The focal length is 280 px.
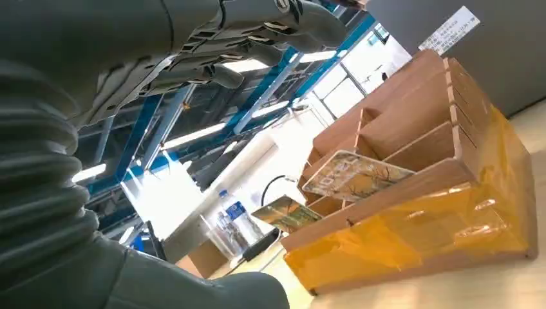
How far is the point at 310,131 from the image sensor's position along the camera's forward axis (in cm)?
74.9

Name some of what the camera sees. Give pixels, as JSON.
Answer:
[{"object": "tape-covered organizer", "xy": [451, 225]}, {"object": "card", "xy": [357, 175]}]
